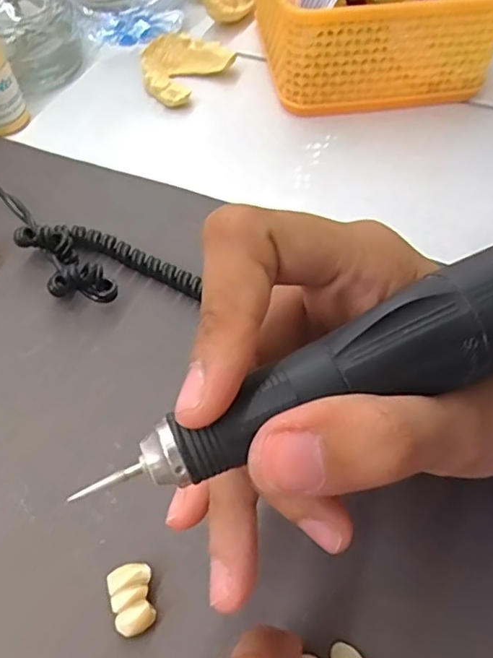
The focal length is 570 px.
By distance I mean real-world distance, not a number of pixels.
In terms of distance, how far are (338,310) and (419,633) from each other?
0.114 meters

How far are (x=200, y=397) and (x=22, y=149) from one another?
266 millimetres

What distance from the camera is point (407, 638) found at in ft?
0.612

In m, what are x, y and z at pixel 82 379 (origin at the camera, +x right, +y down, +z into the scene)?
(-0.069, 0.021, 0.240)

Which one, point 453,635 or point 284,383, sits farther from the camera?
point 453,635

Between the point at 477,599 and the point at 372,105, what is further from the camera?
the point at 372,105

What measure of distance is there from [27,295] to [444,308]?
20.0 centimetres

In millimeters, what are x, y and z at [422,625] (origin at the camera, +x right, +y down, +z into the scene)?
(56, 95, 189)

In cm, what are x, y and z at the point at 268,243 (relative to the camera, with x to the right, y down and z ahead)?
(0.5, -1.9, 12.5)

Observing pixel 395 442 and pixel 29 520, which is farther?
pixel 29 520

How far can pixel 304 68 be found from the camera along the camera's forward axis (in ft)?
1.039

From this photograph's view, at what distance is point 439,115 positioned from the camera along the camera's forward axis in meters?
0.343

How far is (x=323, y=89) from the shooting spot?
1.071 ft

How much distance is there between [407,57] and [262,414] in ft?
0.899

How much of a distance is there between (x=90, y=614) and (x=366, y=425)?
0.412 ft

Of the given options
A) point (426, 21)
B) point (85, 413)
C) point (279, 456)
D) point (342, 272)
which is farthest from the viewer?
point (426, 21)

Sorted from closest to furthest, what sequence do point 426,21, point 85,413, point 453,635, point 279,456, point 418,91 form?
point 279,456, point 453,635, point 85,413, point 426,21, point 418,91

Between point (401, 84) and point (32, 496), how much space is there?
0.959 feet

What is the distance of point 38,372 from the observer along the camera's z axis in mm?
242

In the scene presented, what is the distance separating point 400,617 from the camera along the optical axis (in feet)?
0.622

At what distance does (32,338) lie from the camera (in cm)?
25.1

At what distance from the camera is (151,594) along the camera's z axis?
19.1 cm

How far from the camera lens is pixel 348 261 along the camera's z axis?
0.453 ft
